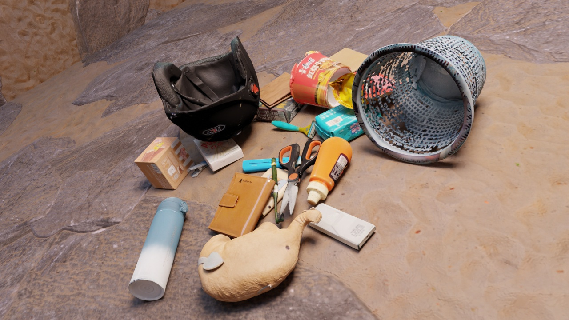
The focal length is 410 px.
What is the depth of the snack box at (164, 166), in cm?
101.2
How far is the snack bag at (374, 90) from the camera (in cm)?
92.4
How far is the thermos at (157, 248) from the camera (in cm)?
80.2
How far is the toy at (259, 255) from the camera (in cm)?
67.6
